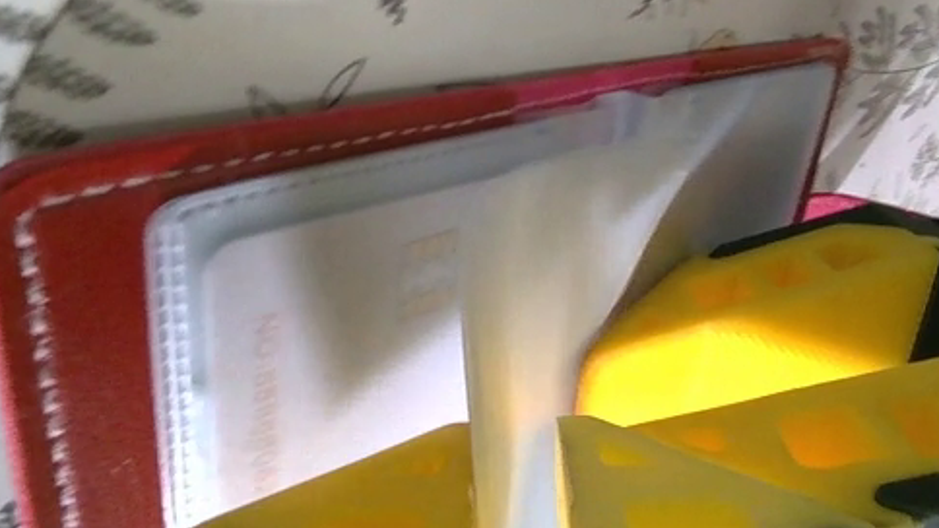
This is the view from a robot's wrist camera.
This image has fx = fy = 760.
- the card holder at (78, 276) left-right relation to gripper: left
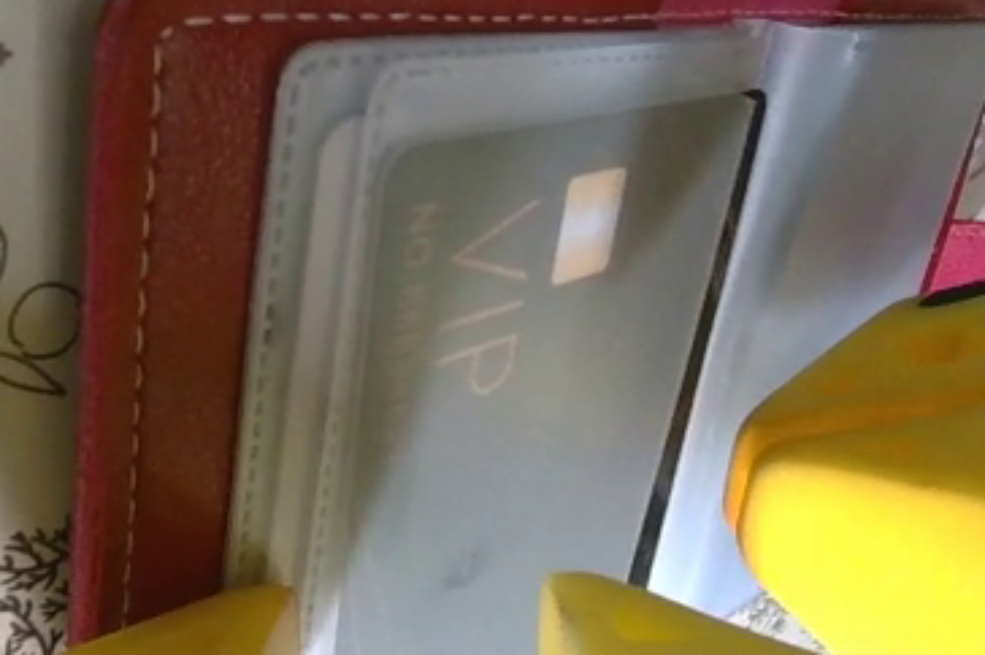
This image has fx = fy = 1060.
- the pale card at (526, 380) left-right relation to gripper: right
